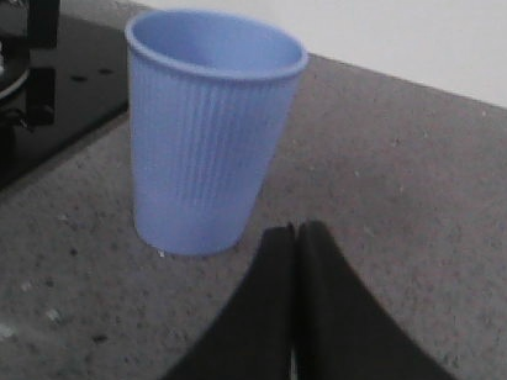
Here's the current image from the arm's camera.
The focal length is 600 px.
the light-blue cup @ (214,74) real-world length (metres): 0.117
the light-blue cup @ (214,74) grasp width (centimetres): 6.7
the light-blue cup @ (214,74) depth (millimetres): 232
